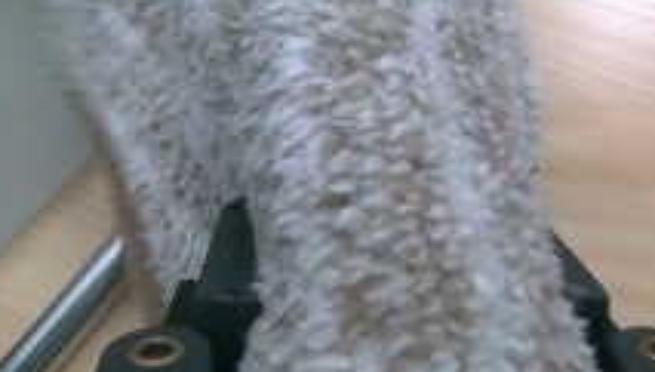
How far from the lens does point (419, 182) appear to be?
0.078 meters

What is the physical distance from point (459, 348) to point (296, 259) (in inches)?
0.80

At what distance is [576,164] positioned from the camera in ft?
0.532

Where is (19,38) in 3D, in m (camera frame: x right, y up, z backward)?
(-0.088, 0.042, -0.190)

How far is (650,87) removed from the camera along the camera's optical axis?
17.4 cm

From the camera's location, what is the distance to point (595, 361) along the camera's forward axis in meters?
0.075

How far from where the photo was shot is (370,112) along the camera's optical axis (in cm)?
8.3

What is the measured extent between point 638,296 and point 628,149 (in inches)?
1.56

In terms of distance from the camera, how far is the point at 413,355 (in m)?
0.067

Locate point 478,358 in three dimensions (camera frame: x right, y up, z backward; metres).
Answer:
(0.015, -0.017, -0.066)

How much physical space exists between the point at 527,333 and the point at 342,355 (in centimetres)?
2.0

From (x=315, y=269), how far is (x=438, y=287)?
0.53 inches

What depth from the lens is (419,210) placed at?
76 millimetres

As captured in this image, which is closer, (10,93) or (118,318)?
(118,318)

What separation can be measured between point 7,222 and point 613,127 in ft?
0.490

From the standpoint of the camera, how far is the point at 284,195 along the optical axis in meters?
0.080

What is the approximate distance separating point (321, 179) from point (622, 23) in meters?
0.144

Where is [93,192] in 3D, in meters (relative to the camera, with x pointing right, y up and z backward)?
(-0.057, -0.002, -0.161)

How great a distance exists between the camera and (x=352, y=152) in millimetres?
80
